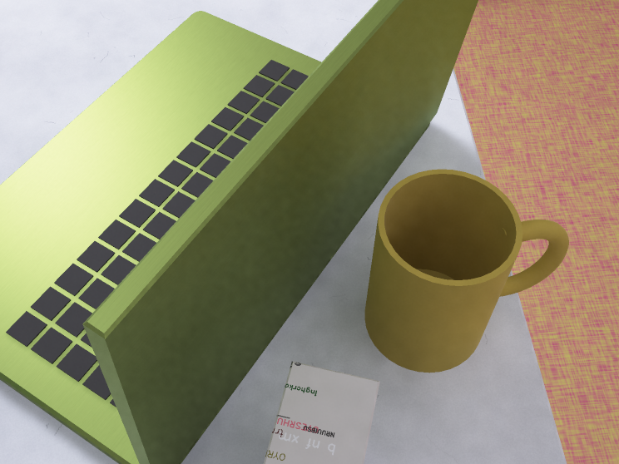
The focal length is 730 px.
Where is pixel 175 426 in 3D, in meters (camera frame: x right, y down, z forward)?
(-0.059, 0.086, 0.318)

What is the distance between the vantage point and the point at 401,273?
0.34 metres

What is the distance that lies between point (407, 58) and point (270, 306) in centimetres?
13.7

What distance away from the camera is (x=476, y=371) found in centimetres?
40.3

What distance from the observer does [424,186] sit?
0.37m

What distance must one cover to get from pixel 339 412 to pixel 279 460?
3.0 centimetres

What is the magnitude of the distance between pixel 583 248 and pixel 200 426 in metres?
1.13

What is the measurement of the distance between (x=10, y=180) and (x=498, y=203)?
30.5 centimetres

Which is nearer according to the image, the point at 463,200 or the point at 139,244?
the point at 463,200

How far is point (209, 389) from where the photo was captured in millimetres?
338

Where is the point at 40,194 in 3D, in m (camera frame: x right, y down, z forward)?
(-0.170, -0.023, 0.457)

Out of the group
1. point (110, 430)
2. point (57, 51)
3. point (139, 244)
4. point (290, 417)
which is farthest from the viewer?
point (57, 51)

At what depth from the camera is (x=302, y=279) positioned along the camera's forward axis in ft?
1.30

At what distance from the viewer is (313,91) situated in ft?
0.83

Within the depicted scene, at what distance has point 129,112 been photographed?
0.50 metres

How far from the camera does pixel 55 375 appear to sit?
0.39 metres

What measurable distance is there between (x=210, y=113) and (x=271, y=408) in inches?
8.39

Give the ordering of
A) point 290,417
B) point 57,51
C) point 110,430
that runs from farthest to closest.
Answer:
point 57,51 → point 110,430 → point 290,417

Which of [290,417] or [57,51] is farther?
[57,51]

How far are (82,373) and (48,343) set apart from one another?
0.03 meters

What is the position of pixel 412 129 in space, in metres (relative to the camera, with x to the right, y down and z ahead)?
(0.064, -0.064, 0.452)

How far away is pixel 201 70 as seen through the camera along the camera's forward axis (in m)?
0.52
